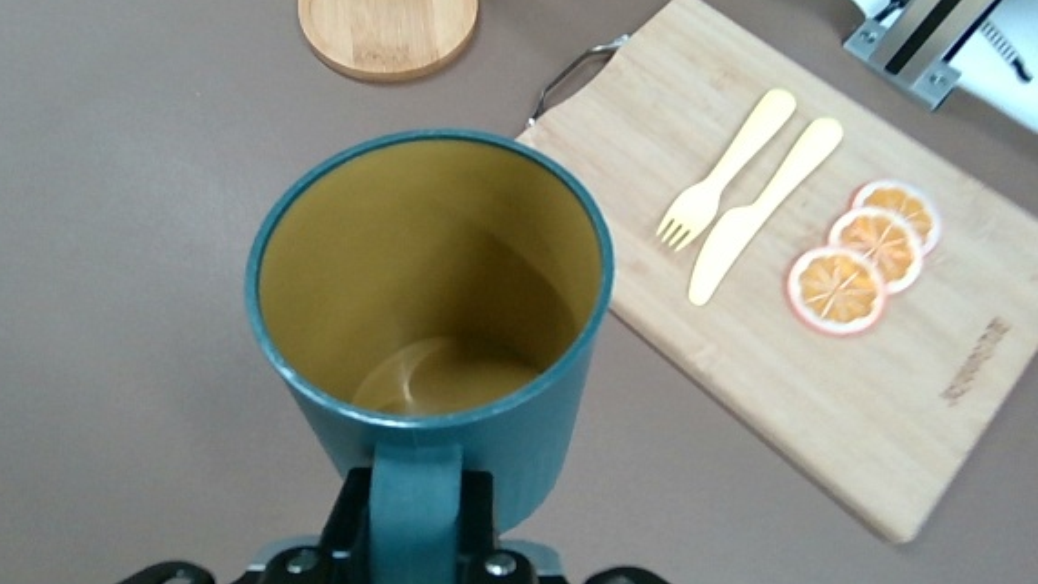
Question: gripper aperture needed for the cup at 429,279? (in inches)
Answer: 2.7 in

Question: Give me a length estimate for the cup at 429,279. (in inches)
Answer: 4.1 in

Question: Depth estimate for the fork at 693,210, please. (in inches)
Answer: 17.9 in

